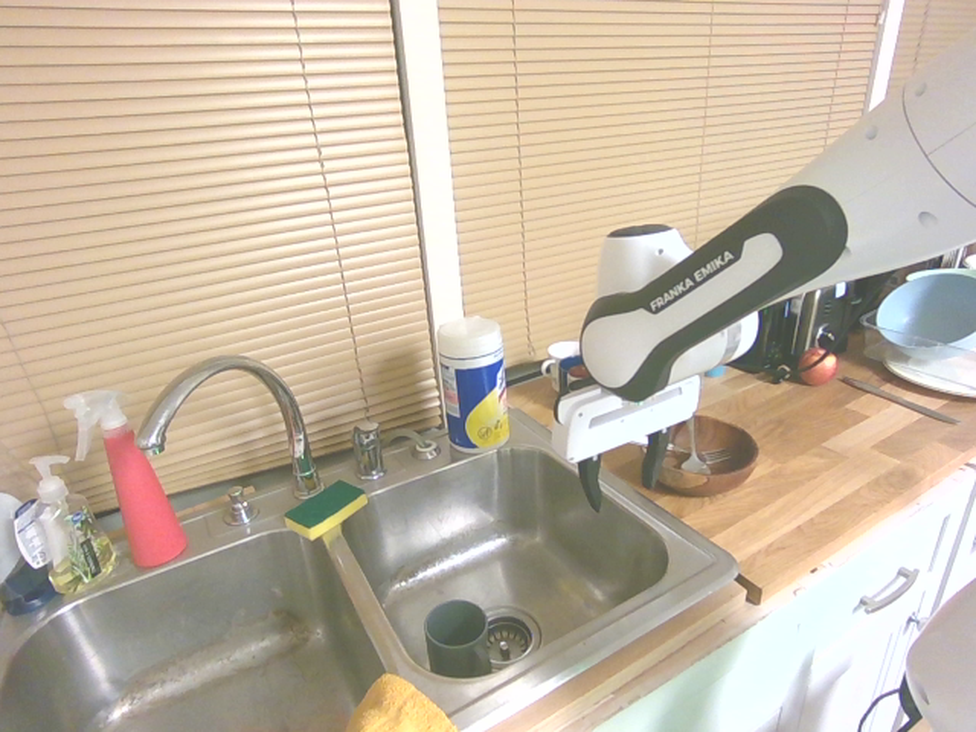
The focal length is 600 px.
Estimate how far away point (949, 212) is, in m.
0.36
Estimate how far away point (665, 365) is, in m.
0.51
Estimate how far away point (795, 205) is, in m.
0.40
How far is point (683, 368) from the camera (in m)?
0.53
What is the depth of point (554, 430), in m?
0.70
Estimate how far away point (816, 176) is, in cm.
39.9
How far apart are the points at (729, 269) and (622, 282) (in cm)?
19.0
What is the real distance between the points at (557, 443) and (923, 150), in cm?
44.1
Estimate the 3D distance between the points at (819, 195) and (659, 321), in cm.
14.6
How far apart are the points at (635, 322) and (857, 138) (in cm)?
19.9
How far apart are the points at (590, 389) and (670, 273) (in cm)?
23.0
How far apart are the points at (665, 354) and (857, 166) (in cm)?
18.6
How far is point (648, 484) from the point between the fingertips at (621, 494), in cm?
4.1
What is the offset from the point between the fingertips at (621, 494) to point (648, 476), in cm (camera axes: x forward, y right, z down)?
0.5, 3.7, -2.3
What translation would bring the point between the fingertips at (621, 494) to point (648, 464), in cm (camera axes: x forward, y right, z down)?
-0.1, 3.6, -4.0
